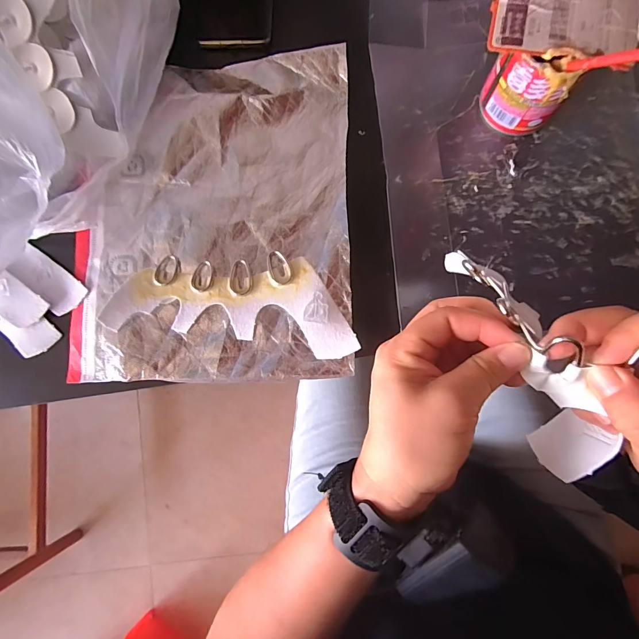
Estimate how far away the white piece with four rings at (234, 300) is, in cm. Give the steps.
Endpoints: (102, 310), (360, 346)
Real size ≈ 22.5 cm
Size in the image = √((360 − 102)² + (346 − 310)²) = 260 px
Focal length ≈ 360 px
Distance from the camera = focal length × real size ÷ size in the image = 360 × 22.5 ÷ 260 = 31.2 cm
